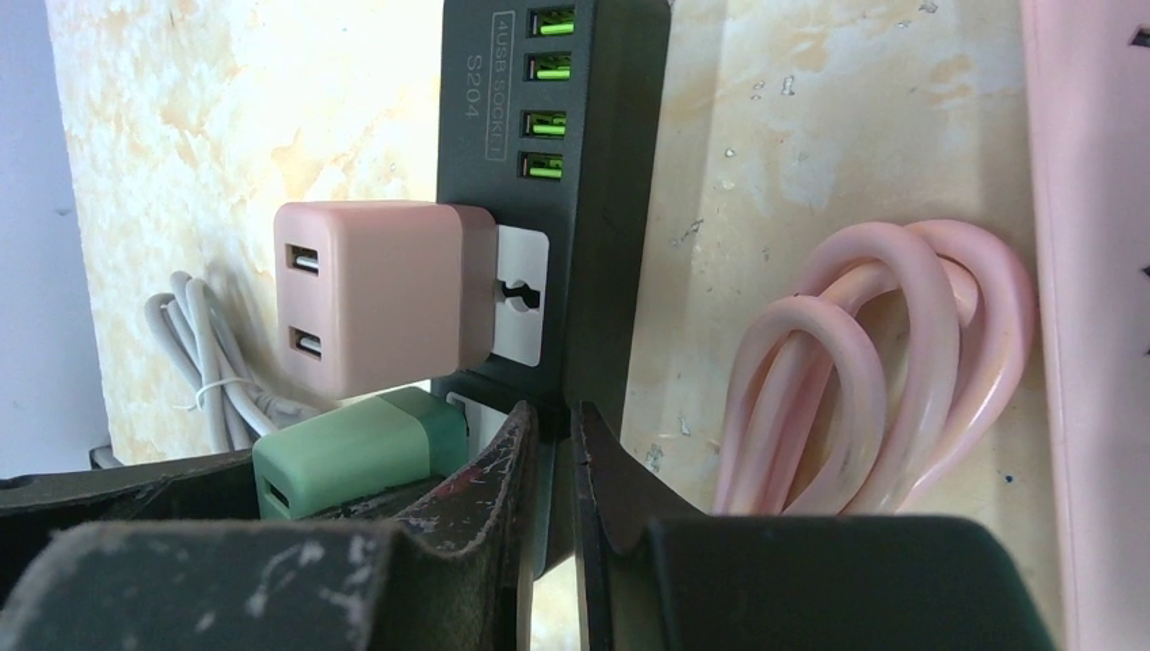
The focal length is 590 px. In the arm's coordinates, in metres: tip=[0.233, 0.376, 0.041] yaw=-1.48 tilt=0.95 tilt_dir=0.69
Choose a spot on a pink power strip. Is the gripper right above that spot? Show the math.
Pink power strip: at (1088, 37)
Spot straight below the gripper: (559, 410)
Offset right in the image ≈ 0.095 m
Offset up in the image ≈ 0.070 m
Image right, in the arm's axes = (cos(yaw), sin(yaw)) = (cos(-1.48), sin(-1.48)) = (0.091, -0.996)
Image up, in the arm's axes = (-sin(yaw), cos(yaw)) = (0.996, 0.091)
Move = offset right * image right + offset up * image up = 0.095 * (0.091, -0.996) + 0.070 * (0.996, 0.091) = (0.078, -0.088) m
Target = tip + move = (0.233, 0.376) + (0.078, -0.088) = (0.311, 0.288) m
Length of the move = sqrt(0.078^2 + (-0.088)^2) = 0.118 m
Lined up (within 0.02 m)? 0.118 >= 0.02, so no
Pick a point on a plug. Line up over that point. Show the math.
Plug: at (385, 263)
Spot straight below the gripper: (559, 410)
Offset right in the image ≈ -0.014 m
Offset up in the image ≈ 0.037 m
Image right, in the arm's axes = (cos(yaw), sin(yaw)) = (cos(-1.48), sin(-1.48)) = (0.091, -0.996)
Image up, in the arm's axes = (-sin(yaw), cos(yaw)) = (0.996, 0.091)
Move = offset right * image right + offset up * image up = -0.014 * (0.091, -0.996) + 0.037 * (0.996, 0.091) = (0.036, 0.017) m
Target = tip + move = (0.233, 0.376) + (0.036, 0.017) = (0.269, 0.393) m
Length of the move = sqrt(0.036^2 + 0.017^2) = 0.040 m
Lined up before the move (within 0.02 m)? 0.040 >= 0.02, so no
